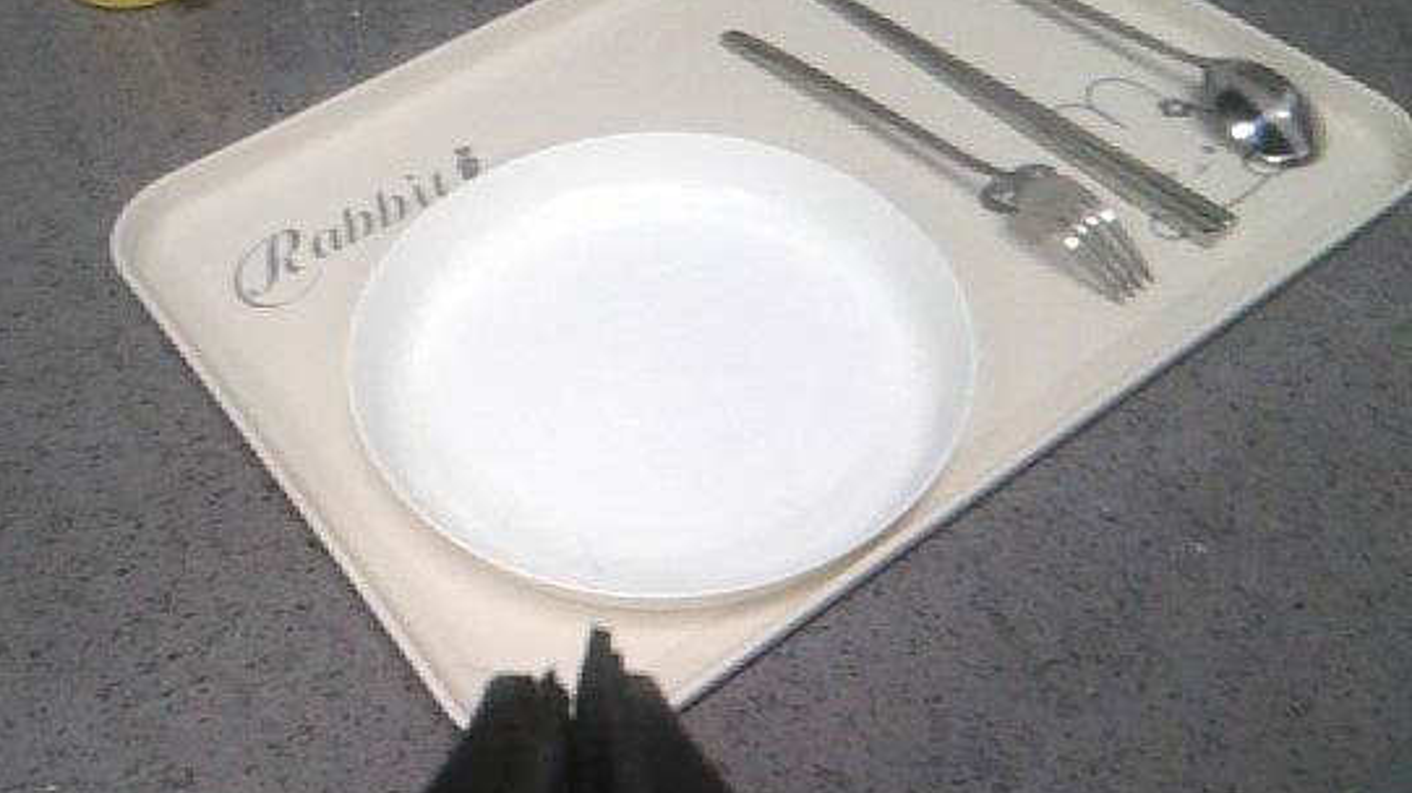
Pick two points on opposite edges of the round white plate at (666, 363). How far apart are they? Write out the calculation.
True span ≈ 18.2 cm
Edge pixels: (351, 369), (972, 369)
Span in the image = 972 − 351 = 621 px
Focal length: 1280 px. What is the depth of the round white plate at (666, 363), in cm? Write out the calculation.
Distance = focal length × true span / span in the image = 1280 × 18.2 / 621 = 37.5 cm
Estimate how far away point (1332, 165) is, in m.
0.430
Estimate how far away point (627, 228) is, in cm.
43.2
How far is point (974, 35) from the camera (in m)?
0.486
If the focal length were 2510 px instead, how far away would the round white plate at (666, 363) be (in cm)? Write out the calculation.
Distance = focal length × true span / span in the image = 2510 × 18.2 / 621 = 73.6 cm
